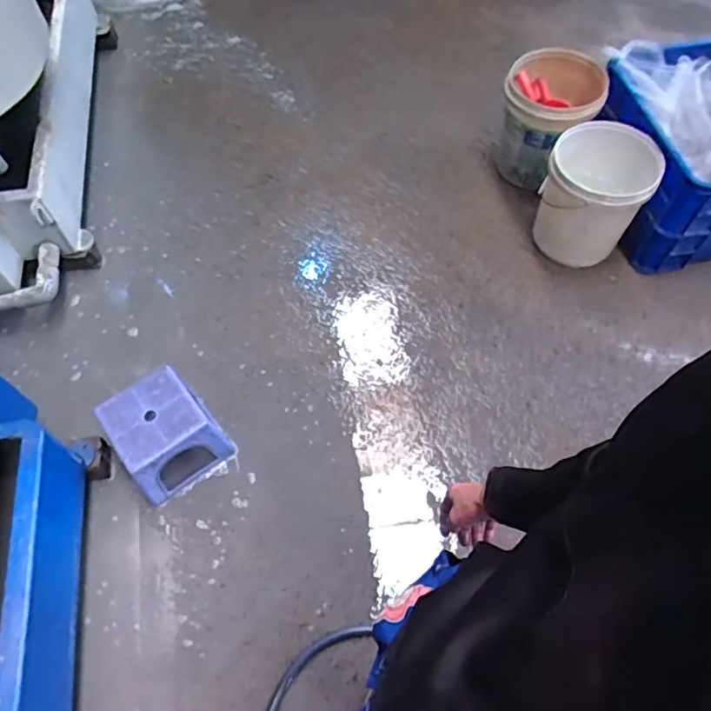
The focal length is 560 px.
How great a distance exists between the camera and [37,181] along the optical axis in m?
1.565

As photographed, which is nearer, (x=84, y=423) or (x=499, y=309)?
(x=84, y=423)

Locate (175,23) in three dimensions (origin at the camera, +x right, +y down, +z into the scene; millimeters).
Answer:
(-793, -1458, 2458)

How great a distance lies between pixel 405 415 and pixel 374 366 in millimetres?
179

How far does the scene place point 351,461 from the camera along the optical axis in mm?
1535

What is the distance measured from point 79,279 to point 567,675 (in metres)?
1.883

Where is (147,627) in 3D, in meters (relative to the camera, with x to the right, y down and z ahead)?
(-0.490, 0.639, 1.315)

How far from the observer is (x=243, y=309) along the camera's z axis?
178.1 cm

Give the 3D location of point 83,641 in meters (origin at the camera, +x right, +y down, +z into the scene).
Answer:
(-0.621, 0.650, 1.273)

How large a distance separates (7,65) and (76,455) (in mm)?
995

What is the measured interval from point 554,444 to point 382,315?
62.7cm

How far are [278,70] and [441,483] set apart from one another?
1811 millimetres

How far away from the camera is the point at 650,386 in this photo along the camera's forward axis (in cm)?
164.8

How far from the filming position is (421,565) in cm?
141.3

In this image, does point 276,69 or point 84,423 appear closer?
point 84,423

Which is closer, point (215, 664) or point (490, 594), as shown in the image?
point (490, 594)

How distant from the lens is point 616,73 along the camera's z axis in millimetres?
1936

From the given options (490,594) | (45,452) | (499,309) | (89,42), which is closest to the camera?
(490,594)

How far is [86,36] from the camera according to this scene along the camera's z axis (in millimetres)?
2173

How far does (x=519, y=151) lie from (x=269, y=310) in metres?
1.063

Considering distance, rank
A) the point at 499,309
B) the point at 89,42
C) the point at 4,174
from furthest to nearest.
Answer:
the point at 89,42
the point at 499,309
the point at 4,174

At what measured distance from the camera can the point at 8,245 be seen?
1.610 metres

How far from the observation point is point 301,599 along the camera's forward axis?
137.3 centimetres
